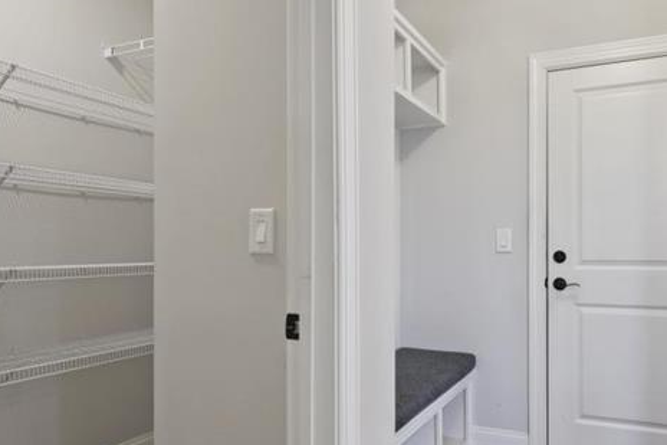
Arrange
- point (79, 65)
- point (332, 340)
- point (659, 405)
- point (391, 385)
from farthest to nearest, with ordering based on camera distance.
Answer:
1. point (79, 65)
2. point (659, 405)
3. point (391, 385)
4. point (332, 340)

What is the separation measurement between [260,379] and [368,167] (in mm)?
609

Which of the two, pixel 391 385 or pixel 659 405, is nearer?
pixel 391 385

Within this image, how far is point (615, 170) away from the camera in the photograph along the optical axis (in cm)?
228

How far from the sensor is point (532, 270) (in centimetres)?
241

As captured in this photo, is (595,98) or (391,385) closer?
(391,385)

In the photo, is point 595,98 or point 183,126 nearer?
point 183,126

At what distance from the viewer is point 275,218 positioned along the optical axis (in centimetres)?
136

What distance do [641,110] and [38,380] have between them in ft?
9.26

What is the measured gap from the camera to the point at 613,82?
2.31 meters

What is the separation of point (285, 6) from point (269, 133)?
12.5 inches

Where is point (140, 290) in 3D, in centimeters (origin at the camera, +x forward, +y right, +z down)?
(265, -92, 34)

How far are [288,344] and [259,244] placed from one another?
1.03 feet

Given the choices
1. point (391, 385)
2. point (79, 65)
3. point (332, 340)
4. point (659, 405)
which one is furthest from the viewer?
point (79, 65)

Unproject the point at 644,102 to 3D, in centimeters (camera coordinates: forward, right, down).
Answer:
(224, 141, -54)

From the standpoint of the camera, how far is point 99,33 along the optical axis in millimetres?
2607

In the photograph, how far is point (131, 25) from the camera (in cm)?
275

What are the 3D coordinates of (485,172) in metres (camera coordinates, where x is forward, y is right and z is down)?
(2.58, 0.77, -0.25)

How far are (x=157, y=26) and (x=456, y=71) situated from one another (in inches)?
62.4

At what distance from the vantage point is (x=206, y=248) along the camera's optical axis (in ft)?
4.81

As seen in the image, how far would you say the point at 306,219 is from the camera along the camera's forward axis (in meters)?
1.13

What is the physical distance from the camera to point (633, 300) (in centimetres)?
221

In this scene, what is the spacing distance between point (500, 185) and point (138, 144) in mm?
1791
